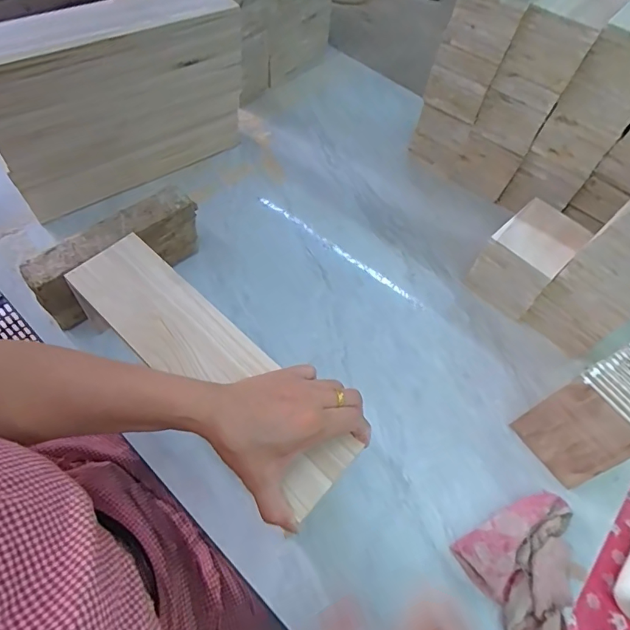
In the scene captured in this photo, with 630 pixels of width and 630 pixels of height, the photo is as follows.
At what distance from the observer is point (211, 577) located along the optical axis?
530 mm

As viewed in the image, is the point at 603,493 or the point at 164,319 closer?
the point at 164,319

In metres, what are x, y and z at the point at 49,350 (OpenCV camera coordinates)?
(-0.213, 0.028, 0.355)

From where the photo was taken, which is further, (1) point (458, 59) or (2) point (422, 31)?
(2) point (422, 31)

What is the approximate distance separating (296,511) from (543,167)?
0.595 m

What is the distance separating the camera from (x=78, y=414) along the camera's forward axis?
0.345 meters

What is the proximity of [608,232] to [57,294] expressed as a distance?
611 millimetres

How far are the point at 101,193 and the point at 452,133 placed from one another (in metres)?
0.550

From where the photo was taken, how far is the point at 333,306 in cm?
61.9

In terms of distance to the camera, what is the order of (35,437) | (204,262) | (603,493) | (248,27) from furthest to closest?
(248,27) → (204,262) → (603,493) → (35,437)

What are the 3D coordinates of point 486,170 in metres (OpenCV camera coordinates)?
(0.272, -0.231, 0.735)

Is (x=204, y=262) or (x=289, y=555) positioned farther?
(x=204, y=262)

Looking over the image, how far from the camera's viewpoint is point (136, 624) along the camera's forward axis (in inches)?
10.99

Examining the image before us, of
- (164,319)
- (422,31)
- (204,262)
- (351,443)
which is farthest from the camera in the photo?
(422,31)

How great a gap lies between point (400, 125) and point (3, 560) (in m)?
0.831

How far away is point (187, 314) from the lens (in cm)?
46.5

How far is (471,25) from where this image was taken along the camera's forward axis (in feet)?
1.954

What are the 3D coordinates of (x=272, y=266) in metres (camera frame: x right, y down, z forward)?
(-0.061, -0.069, 0.636)

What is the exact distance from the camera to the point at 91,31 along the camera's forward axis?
495mm

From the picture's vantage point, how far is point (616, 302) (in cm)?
53.0

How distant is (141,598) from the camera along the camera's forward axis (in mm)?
296

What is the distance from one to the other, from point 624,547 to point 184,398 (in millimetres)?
503

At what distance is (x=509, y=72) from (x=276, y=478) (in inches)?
23.45
